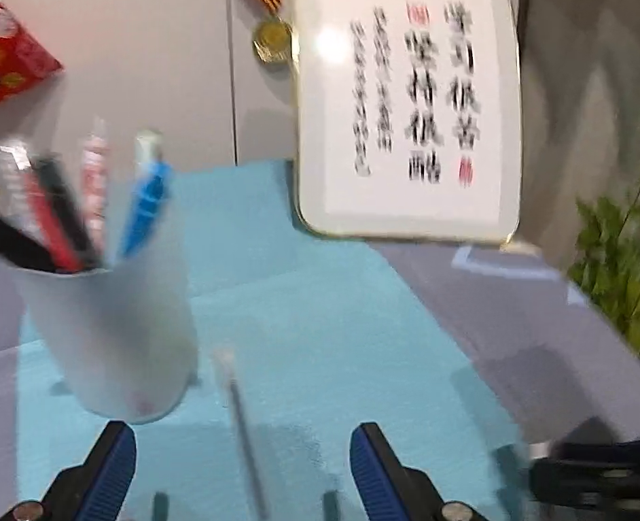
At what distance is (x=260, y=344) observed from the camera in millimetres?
228

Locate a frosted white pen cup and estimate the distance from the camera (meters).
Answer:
(118,341), 0.146 meters

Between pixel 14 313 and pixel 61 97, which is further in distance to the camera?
pixel 61 97

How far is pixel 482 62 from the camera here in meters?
0.305

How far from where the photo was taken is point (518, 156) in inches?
12.75

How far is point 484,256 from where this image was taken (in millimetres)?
325

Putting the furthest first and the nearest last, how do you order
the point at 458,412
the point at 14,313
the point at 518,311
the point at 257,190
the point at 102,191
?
the point at 257,190 → the point at 518,311 → the point at 14,313 → the point at 458,412 → the point at 102,191

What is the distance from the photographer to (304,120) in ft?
0.977

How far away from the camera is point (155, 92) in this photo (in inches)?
20.23

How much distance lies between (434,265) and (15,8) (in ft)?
1.852

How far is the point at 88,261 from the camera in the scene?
5.71 inches

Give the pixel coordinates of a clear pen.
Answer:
(255, 484)

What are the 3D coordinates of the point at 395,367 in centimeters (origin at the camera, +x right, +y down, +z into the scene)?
(4.3, 5.8, 22.4)

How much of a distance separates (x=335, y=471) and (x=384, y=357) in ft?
0.252

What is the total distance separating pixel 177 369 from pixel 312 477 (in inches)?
3.15

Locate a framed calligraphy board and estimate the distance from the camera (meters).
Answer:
(409, 105), 0.305 meters

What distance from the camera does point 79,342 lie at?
0.142 meters

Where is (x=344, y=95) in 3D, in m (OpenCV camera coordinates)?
(0.021, -0.124, 0.298)

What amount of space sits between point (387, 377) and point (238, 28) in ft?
1.649

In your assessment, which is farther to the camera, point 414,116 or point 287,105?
point 287,105
